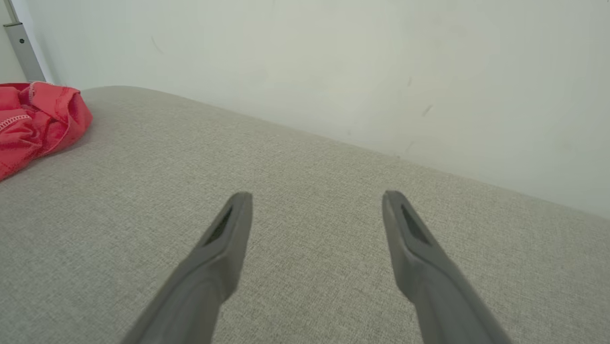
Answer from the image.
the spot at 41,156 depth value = 31.1 cm.
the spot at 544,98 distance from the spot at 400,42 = 18.9 cm.
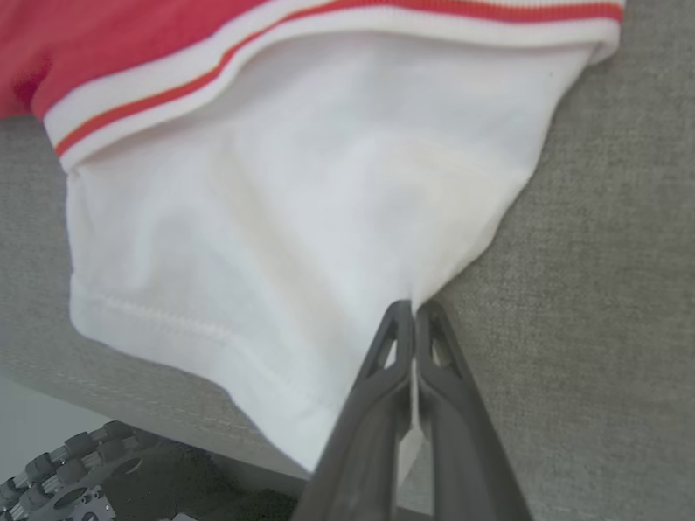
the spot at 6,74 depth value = 14.9 cm.
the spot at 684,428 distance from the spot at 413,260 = 7.2 cm.
